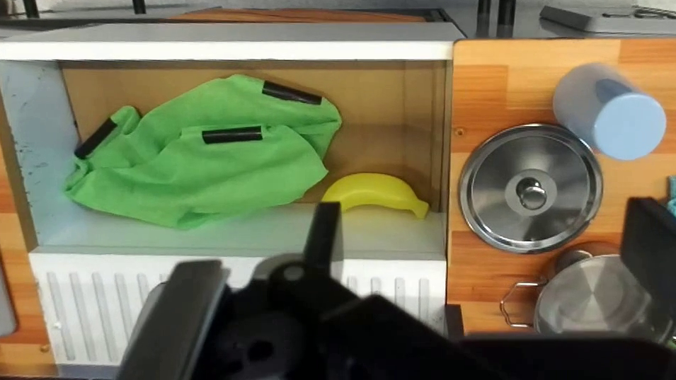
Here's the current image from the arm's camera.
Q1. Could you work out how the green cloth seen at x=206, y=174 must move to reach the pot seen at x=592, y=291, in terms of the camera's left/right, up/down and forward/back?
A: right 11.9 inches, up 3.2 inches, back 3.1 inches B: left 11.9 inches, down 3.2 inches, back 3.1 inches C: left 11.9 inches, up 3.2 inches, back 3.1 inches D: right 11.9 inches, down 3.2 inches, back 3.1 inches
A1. D

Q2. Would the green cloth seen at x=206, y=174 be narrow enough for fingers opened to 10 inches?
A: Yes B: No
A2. A

